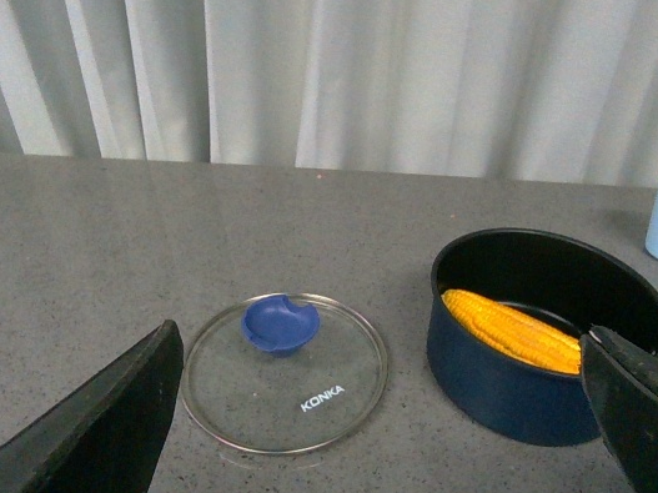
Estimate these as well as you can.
- Along the viewing direction, how far away is the blue knob at [281, 323] (cm)?
- About 39.4 cm
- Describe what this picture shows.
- An open gripper is over a grey table with a round lid with a blue knob and a dark blue pot with a yellow corn cob inside, in front of a pale curtain.
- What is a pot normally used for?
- Cooking food
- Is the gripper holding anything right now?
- No, the gripper is open and isn't holding anything.
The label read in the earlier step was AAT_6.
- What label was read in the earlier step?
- AAT_6
